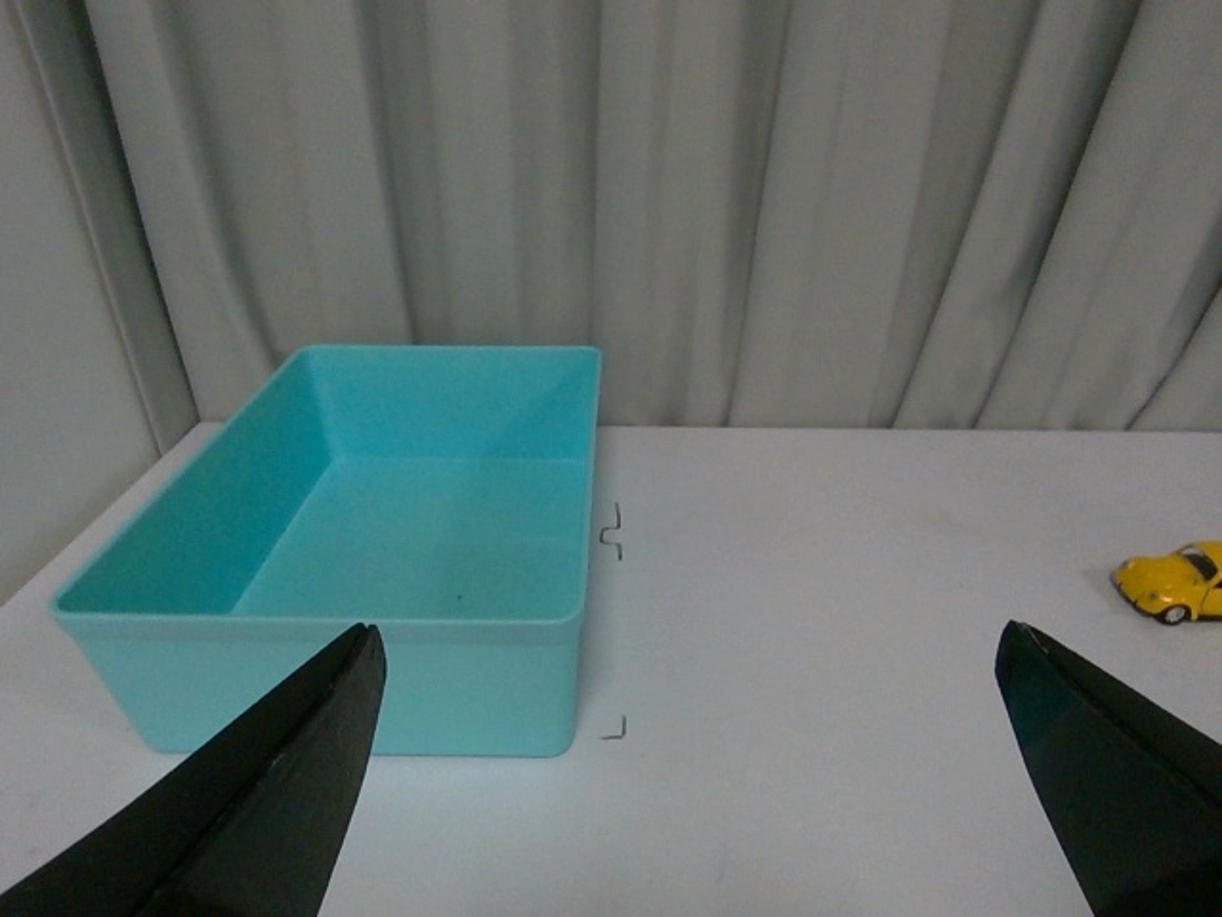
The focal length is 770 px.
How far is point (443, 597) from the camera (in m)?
0.49
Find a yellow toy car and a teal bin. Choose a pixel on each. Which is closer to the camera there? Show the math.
Yellow toy car: pixel (1177, 587), depth ≈ 46.6 cm
Teal bin: pixel (256, 535), depth ≈ 51.4 cm
Compare the depths: 46.6 < 51.4
Closer to the camera: yellow toy car
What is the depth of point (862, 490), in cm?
61.9
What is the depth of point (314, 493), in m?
0.60
